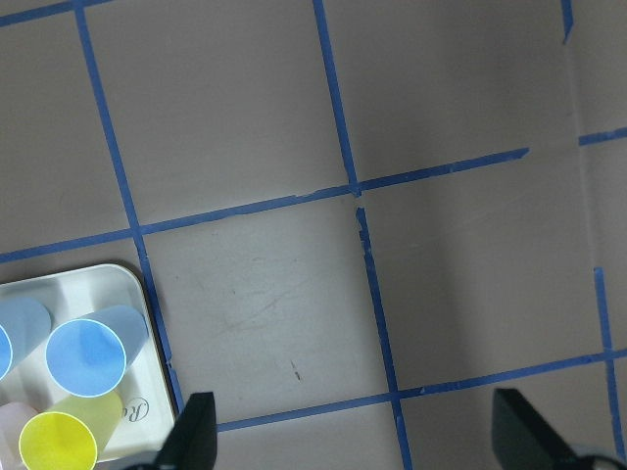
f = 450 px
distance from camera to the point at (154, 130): 18.5 inches
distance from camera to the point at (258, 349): 19.8 inches
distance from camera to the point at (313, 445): 20.5 inches
